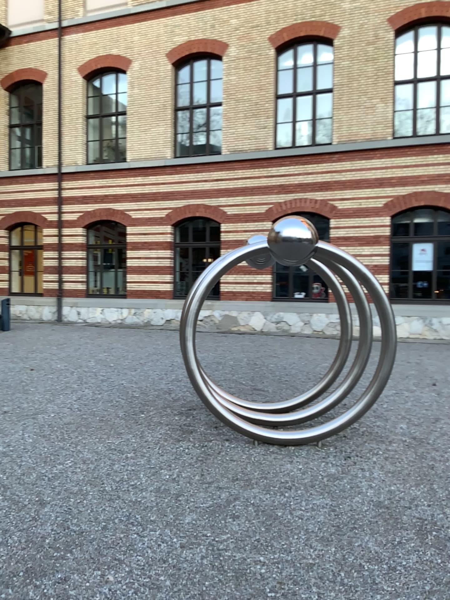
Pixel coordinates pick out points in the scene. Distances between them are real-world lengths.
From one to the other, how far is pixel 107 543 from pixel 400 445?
2.88 meters

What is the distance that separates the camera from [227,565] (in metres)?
2.74

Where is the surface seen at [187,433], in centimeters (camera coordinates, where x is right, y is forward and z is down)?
(-36, 493, 139)

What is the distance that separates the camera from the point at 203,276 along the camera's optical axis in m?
4.86

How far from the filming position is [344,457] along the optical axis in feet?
14.3

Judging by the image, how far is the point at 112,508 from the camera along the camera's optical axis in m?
3.36

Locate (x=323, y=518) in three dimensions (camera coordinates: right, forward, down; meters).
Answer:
(0.66, 3.28, 1.49)

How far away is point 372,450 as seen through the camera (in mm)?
4516

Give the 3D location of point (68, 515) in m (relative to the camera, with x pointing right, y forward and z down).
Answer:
(-1.02, 3.25, 1.46)

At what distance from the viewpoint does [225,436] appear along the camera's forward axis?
16.1 ft

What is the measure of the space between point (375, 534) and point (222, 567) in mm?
1015

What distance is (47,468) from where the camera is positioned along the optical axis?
158 inches

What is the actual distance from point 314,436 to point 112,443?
6.29ft

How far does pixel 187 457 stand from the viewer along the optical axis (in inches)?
170

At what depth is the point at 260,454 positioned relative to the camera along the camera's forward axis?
4.42 metres
